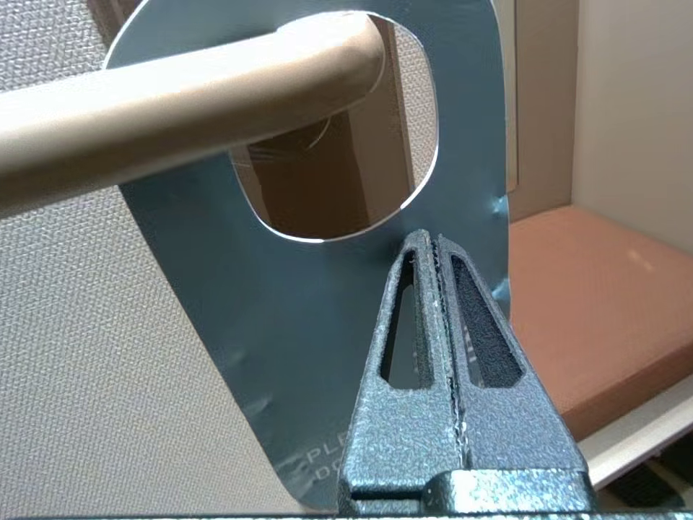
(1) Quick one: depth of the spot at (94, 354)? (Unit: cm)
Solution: 16.7 centimeters
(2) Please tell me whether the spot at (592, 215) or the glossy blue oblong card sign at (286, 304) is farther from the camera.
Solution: The spot at (592, 215)
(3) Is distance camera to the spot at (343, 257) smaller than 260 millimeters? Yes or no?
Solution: Yes
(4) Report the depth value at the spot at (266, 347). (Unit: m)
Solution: 0.121 meters
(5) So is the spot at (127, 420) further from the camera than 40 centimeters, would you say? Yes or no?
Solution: No
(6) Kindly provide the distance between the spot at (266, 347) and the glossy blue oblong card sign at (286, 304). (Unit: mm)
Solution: 14 millimeters
